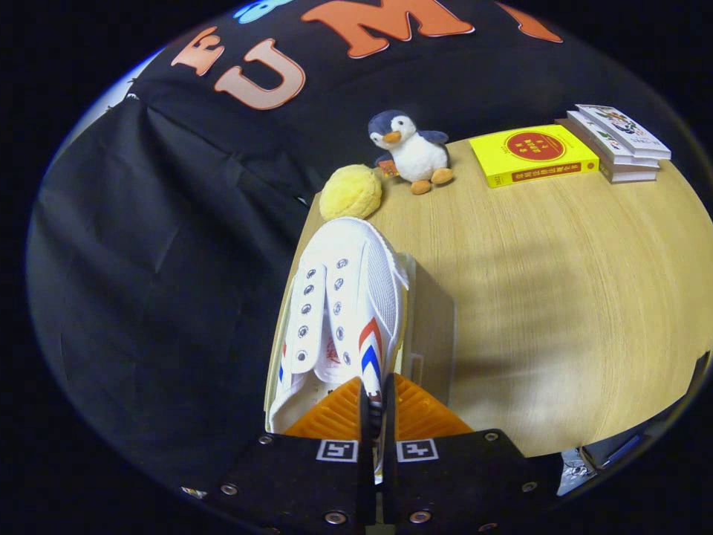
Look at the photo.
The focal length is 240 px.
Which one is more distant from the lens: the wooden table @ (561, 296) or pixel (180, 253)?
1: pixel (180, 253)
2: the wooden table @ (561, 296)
1: pixel (180, 253)
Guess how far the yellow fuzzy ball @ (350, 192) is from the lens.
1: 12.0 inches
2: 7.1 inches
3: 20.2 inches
3: 20.2 inches
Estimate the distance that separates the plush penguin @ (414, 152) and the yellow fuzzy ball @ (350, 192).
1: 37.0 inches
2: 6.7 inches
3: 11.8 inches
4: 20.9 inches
2: 6.7 inches
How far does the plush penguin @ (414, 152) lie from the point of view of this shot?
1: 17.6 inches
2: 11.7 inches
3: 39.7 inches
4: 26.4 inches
1: 17.6 inches
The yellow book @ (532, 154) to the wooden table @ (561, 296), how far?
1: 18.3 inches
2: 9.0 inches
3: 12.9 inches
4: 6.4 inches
3: 12.9 inches
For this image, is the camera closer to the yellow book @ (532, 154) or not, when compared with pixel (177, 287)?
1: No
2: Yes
2: Yes
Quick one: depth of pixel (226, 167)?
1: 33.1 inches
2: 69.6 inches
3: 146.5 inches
1: 33.1 inches
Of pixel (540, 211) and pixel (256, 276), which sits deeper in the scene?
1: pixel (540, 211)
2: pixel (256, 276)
2: pixel (256, 276)
